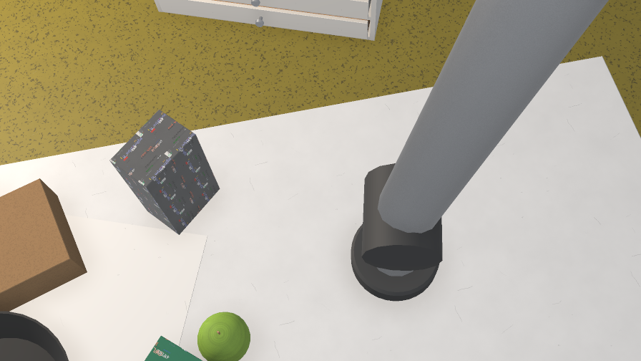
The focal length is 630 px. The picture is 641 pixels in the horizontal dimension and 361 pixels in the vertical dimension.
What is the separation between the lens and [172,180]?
2.678 ft

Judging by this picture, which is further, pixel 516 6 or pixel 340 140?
pixel 340 140

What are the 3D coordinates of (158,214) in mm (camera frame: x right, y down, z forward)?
(-230, 48, 890)

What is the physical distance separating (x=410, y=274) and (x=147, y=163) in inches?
14.70

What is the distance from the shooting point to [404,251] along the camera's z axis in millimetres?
710

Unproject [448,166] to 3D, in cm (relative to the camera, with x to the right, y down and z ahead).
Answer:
(11.2, -1.2, 55.0)

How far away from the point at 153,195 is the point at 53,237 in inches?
6.97

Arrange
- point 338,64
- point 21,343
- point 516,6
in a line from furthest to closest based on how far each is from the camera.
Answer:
1. point 338,64
2. point 21,343
3. point 516,6

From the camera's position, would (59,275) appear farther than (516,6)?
Yes

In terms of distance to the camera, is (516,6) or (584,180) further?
(584,180)

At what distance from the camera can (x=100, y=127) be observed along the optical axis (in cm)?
186.2

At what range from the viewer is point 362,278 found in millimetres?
849

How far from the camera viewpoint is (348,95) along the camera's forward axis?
73.75 inches

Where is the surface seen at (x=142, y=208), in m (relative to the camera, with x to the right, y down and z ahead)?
(-0.267, 0.043, 0.944)

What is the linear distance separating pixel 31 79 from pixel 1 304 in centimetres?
128.4

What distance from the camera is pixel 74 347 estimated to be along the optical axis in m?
0.857

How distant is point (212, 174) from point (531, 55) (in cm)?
58.3

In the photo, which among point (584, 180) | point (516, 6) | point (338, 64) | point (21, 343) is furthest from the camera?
point (338, 64)

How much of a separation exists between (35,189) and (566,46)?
755mm

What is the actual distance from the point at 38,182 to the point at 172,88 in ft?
3.452

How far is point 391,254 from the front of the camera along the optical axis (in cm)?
72.2

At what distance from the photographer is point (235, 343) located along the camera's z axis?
0.794 meters

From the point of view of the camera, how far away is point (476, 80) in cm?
44.4
